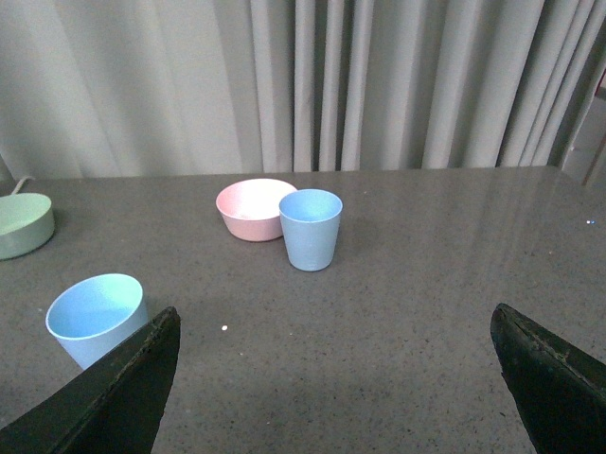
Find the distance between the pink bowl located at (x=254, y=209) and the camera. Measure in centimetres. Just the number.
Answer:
59.7
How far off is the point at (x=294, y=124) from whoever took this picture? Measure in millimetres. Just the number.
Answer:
686
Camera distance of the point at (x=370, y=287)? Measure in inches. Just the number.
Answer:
17.6
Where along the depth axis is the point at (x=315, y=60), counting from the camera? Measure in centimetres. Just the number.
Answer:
61.1
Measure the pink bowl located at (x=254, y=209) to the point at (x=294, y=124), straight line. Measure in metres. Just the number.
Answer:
0.194
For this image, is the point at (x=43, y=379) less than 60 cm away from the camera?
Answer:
yes
